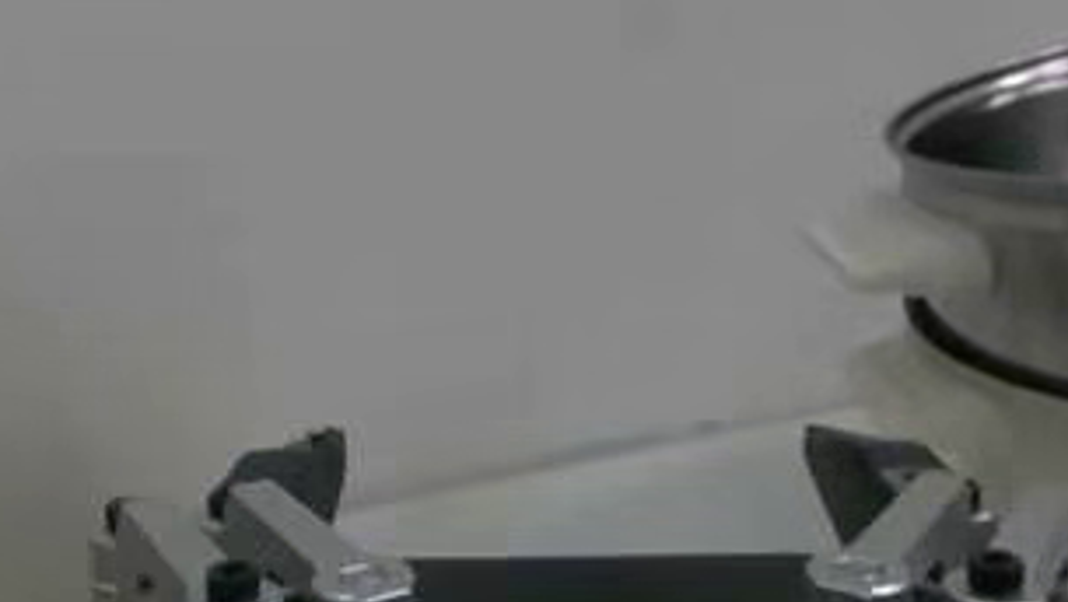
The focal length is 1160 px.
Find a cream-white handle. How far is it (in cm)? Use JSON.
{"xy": [908, 253], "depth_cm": 39.8}
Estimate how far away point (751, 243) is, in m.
0.74
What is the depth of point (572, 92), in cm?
72.0
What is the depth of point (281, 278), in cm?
74.8
